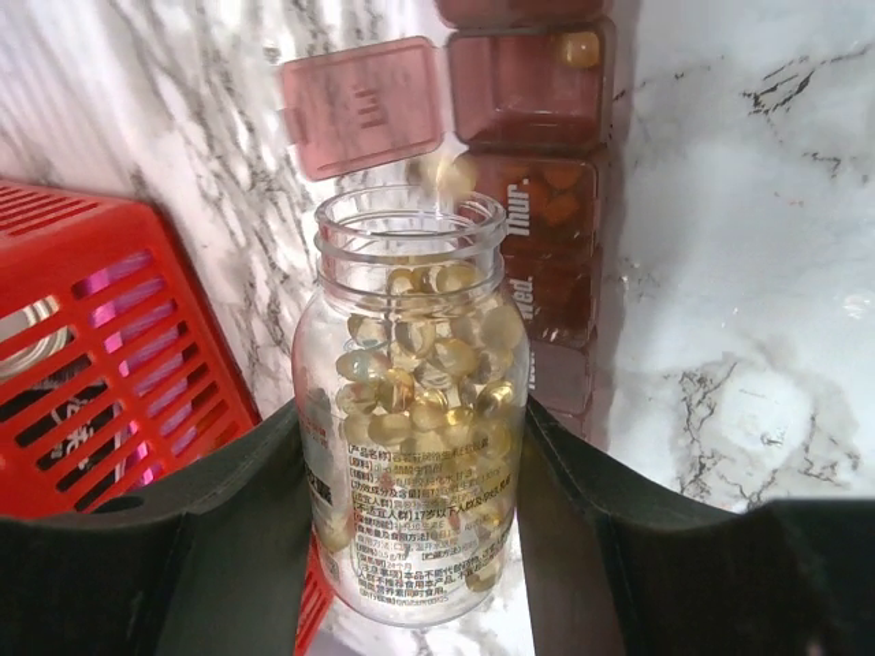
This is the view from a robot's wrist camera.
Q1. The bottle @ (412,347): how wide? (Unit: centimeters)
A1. From the image, the width of the bottle @ (412,347) is estimated at 4.7cm.

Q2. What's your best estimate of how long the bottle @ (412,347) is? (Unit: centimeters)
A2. The overall length of the bottle @ (412,347) works out to 9.8cm.

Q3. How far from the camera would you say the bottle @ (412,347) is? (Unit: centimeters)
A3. The bottle @ (412,347) appears at a camera distance of 9.7cm.

